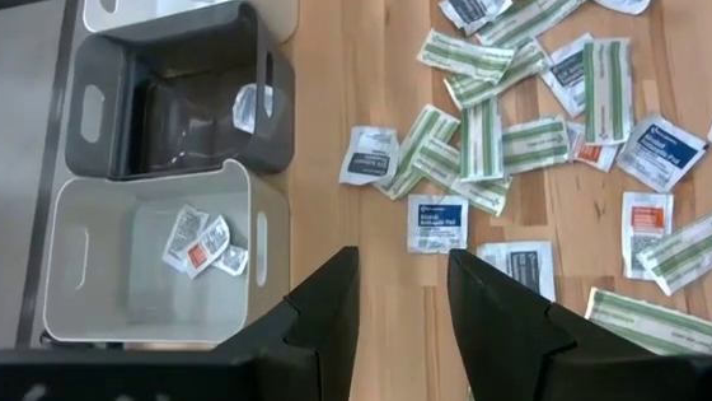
Measured from the camera, the white bin near 154,262 is 0.417 m away.
The range from the camera to point 632,283 is 0.289 m.
Along the camera's viewing axis, point 136,163 is 0.440 m out.
Of point 664,217 and point 37,245, nearest the camera position is point 664,217.
Taking depth into account, point 151,340 and the white bin near 154,262 are 0.107 m apart.
Point 270,250 has a depth from the camera of 0.338 m.
